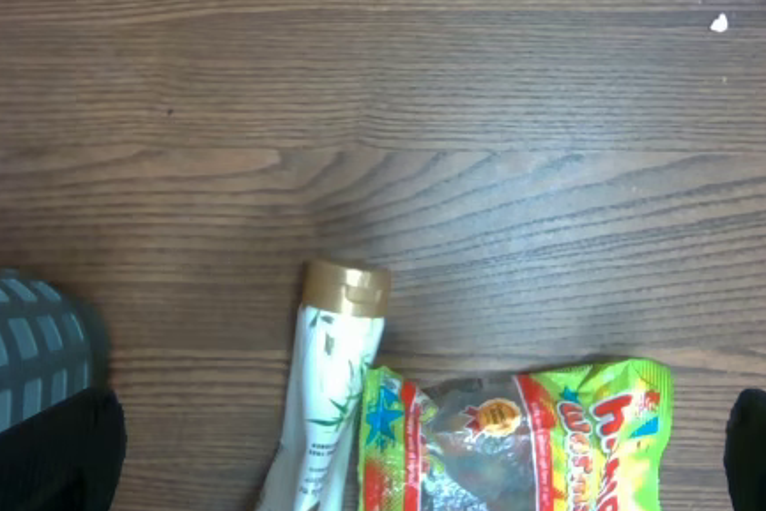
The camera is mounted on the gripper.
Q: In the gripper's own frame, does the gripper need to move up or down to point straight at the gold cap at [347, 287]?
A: Down
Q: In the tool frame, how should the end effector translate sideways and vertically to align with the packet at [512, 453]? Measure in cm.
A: Right: 5.0 cm and down: 17.5 cm
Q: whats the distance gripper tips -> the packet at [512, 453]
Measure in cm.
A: Approximately 23.5 cm
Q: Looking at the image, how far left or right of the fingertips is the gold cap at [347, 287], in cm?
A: Left: 3.7 cm
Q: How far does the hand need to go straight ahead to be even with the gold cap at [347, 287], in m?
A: Approximately 0.185 m
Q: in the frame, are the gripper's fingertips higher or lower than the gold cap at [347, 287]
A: Lower
